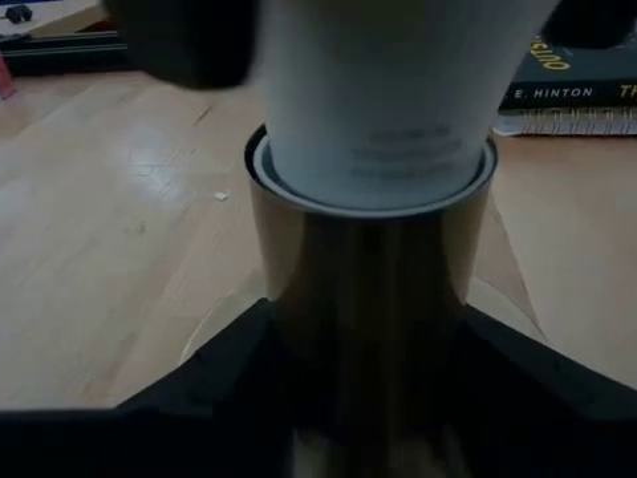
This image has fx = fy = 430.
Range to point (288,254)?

approximately 6.6 centimetres

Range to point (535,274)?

approximately 15.5 centimetres

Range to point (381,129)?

approximately 5.2 centimetres

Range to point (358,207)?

approximately 5.9 centimetres

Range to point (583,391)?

approximately 6.2 centimetres

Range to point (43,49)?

approximately 38.7 centimetres

